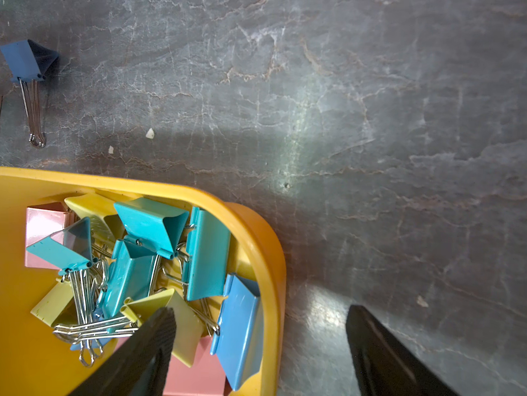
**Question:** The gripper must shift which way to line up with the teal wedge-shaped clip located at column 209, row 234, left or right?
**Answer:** Left.

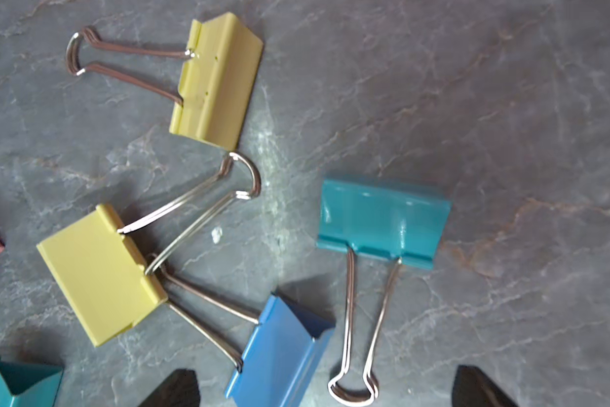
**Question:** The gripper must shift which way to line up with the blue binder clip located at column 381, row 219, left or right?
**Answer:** Right.

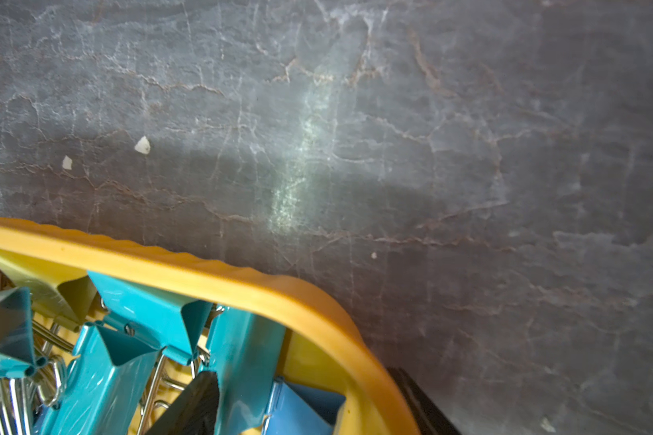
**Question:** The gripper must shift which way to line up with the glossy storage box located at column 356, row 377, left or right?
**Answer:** Right.

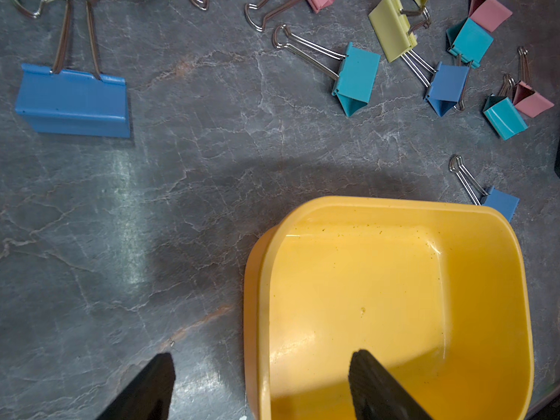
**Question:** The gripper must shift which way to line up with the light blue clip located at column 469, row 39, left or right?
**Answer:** Right.

